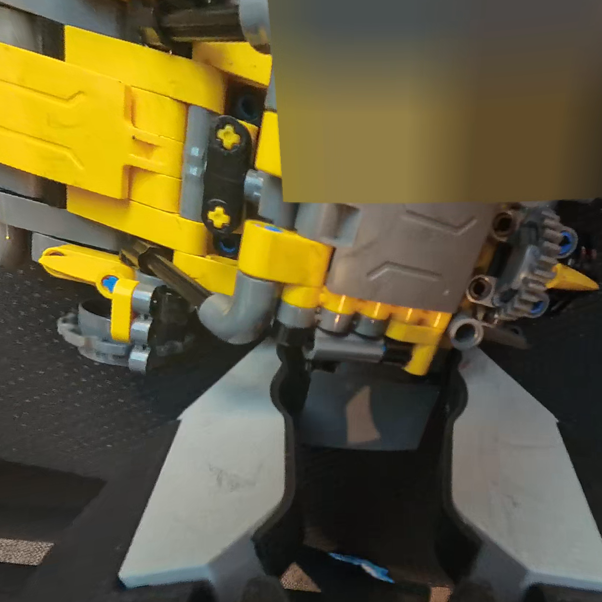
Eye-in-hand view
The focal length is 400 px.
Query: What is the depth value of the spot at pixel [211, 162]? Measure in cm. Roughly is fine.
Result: Somewhere near 9 centimetres.
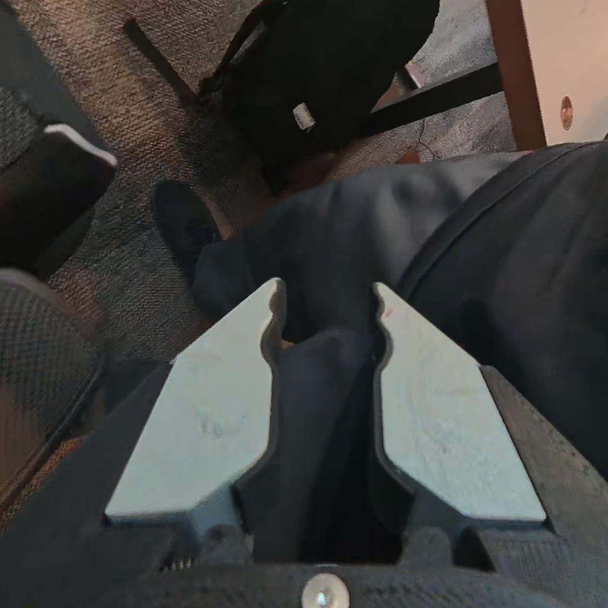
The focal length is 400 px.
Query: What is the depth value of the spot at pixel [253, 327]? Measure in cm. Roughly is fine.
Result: Somewhere near 11 centimetres.
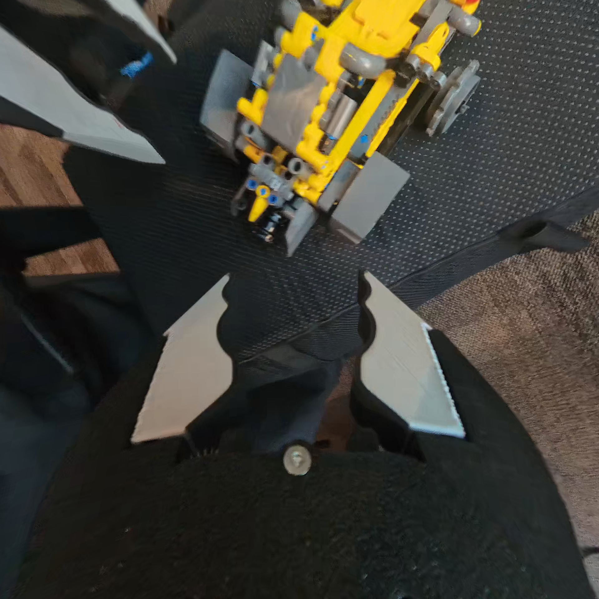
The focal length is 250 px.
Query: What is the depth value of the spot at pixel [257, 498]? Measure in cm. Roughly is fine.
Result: Somewhere near 5 centimetres.
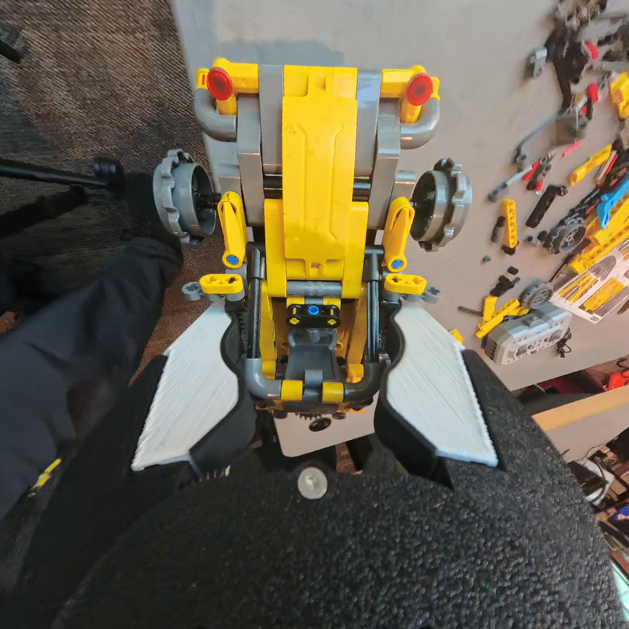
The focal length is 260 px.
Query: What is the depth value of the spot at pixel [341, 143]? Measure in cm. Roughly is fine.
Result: Somewhere near 9 centimetres.
